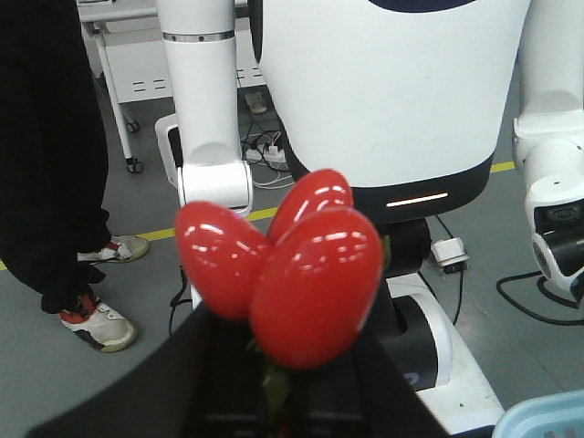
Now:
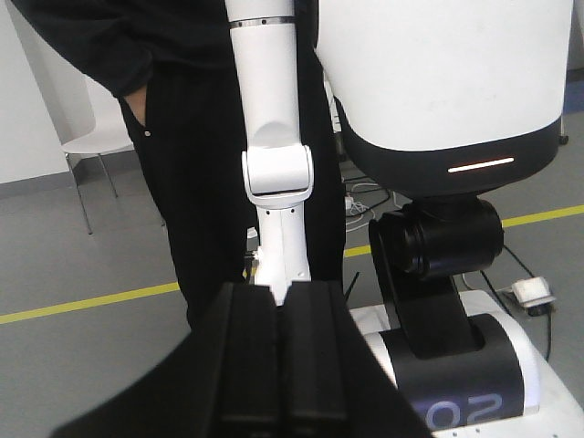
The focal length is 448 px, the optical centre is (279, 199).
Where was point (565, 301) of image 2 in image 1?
[476, 259]
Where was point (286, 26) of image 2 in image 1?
[225, 42]
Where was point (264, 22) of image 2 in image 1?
[201, 39]
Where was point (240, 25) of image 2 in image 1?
[174, 39]
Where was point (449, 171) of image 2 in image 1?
[387, 205]
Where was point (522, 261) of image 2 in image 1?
[443, 222]
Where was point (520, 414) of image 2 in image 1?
[433, 386]
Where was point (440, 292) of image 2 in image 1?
hidden
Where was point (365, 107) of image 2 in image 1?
[309, 138]
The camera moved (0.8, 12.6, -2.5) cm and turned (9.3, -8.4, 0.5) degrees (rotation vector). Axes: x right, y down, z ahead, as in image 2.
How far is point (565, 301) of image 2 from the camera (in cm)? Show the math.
In image 1: (476, 259)
Lens distortion: small
With the camera's turn undone = (476, 259) rotated by (-9.3, 8.4, -0.5) degrees = (571, 342)
Parallax in y = 342 - 301 = 41 px
Pixels from centre = 342 - 199 = 143 px
Depth = (focal length * move down - pixels from centre * move ahead) / parallax = (448 * 12.6 - 143 * (-2.5)) / 41 = (5644.8 - (-357.5)) / 41 = 6002.3 / 41 = 146.4 cm
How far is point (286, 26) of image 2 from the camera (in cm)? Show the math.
In image 1: (225, 42)
Lens distortion: small
With the camera's turn undone = (225, 42) rotated by (-9.3, 8.4, -0.5) degrees = (291, 121)
Parallax in y = 121 - 26 = 95 px
Pixels from centre = 121 - 199 = -78 px
Depth = (focal length * move down - pixels from centre * move ahead) / parallax = (448 * 12.6 - (-78) * (-2.5)) / 95 = (5644.8 - 195) / 95 = 5449.8 / 95 = 57.4 cm
